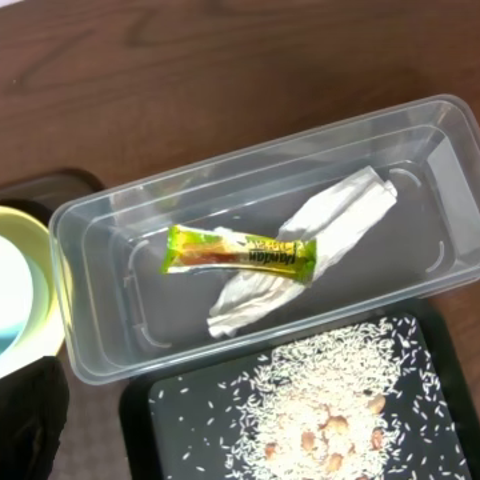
The side of the gripper that the white napkin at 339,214 is on is the right.
The end effector points straight at the black tray at 150,446 after shifting 11 centimetres to the left and 24 centimetres down.
Counting only the direction the gripper points, the white napkin is ahead of the jaw tips by 28 centimetres.
